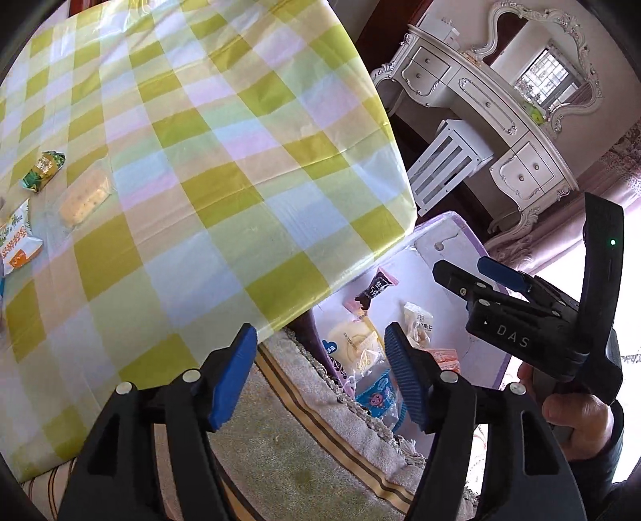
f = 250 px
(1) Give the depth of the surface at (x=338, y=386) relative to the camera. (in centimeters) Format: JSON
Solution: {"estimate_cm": 17.0}
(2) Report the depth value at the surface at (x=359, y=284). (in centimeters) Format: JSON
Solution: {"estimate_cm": 36.6}
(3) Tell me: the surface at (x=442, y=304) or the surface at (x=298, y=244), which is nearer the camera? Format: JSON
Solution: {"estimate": "surface at (x=298, y=244)"}
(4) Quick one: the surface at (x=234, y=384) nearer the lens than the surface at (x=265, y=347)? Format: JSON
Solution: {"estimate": true}
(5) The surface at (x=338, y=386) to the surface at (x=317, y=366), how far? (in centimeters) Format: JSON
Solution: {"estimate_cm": 2.3}
